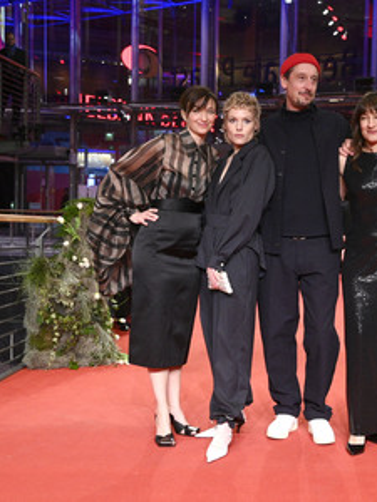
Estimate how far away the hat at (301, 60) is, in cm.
372.0
